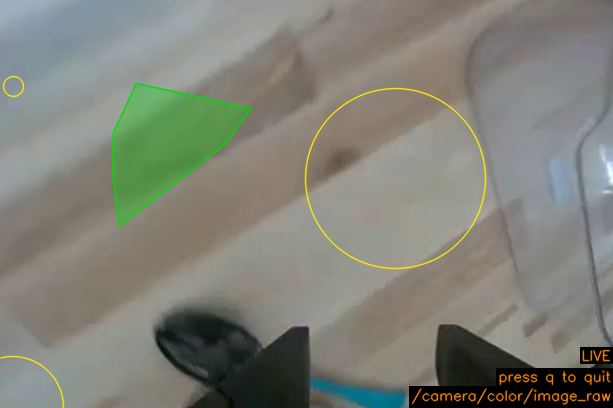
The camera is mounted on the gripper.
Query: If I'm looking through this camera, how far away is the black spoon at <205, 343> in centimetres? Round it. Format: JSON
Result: {"value_cm": 28}
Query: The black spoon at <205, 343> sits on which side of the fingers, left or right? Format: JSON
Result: {"value": "left"}
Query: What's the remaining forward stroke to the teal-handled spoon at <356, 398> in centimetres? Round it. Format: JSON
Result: {"value_cm": 20}
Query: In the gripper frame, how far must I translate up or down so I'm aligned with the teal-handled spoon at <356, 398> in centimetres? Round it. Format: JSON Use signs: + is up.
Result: {"up_cm": -16}
